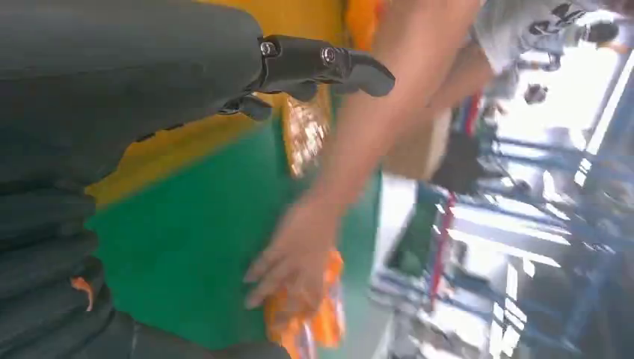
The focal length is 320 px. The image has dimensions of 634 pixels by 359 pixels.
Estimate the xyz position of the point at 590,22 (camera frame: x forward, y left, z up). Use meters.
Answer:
(2.602, -2.208, 1.304)

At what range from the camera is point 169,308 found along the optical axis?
1.172 feet

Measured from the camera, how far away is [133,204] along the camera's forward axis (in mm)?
291

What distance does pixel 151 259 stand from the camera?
32.2 cm

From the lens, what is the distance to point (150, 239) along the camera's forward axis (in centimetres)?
31.6

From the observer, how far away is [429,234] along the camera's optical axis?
2.823 metres

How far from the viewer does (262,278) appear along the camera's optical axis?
18.65 inches

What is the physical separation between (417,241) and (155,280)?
9.121ft

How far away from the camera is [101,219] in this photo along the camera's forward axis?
0.269 meters

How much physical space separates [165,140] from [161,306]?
183 mm

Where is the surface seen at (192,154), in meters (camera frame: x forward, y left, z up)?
(0.336, 0.136, 0.028)

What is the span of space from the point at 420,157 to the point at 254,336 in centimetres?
62.7

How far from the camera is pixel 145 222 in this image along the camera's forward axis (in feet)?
1.007

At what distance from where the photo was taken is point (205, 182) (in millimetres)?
361

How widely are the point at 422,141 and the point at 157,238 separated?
28.73 inches

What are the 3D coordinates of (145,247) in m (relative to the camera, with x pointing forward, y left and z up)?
(0.313, 0.174, -0.065)
